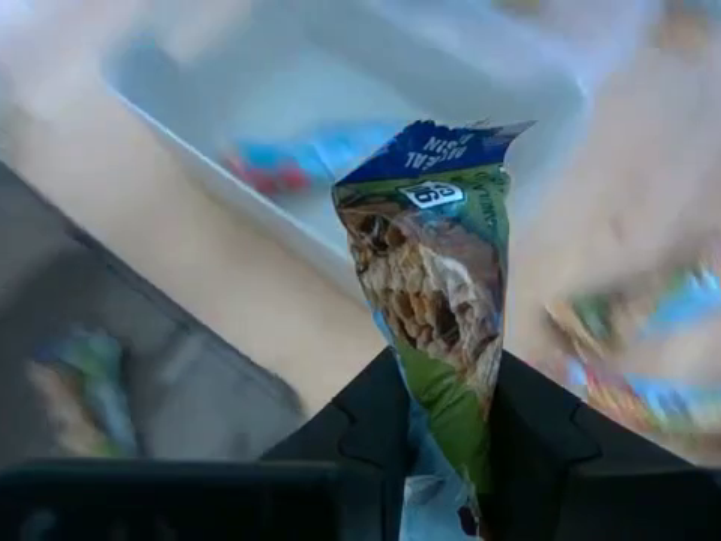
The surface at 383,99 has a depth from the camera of 31.8 centimetres.
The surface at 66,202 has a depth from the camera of 28.9 centimetres.
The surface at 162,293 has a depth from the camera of 27.2 centimetres.
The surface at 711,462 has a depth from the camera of 25.5 centimetres.
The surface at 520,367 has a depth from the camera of 8.7 centimetres.
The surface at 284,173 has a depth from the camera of 29.3 centimetres.
